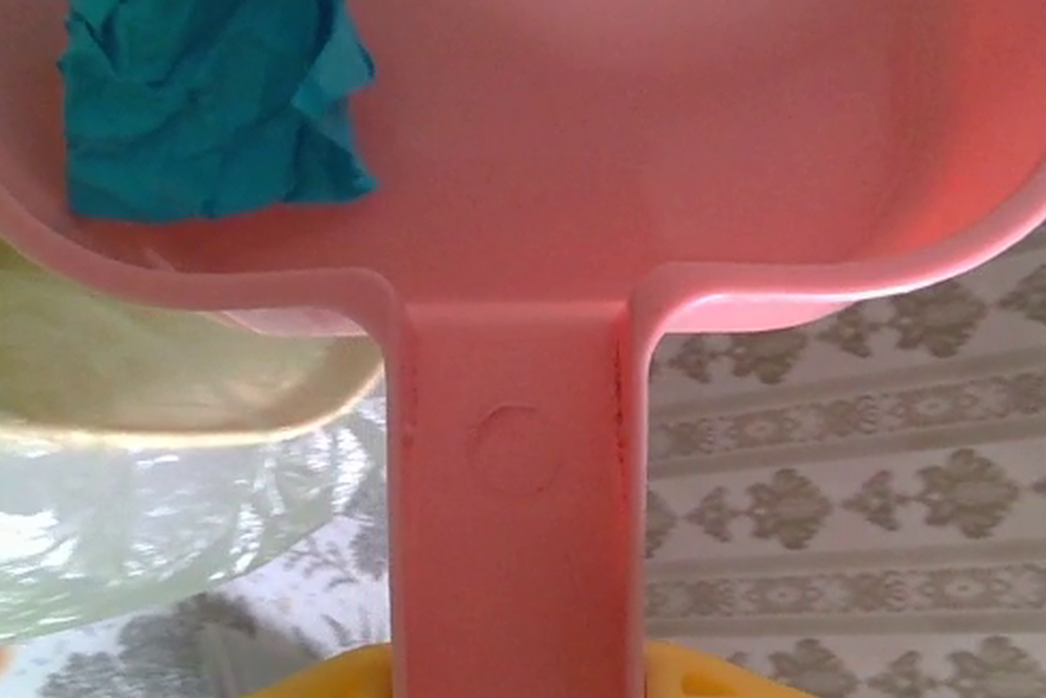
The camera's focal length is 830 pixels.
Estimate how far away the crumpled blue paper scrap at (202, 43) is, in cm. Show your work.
Actual span ~ 4.0 cm
Edges: (62, 52), (358, 34)
Apparent span = sqrt((358 - 62)**2 + (52 - 34)**2) = 297 px
Depth = focal length * actual span / apparent span = 830 * 4.0 / 297 = 11.2 cm
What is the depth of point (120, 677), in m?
0.47
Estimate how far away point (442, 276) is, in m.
0.12
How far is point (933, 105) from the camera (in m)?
0.11
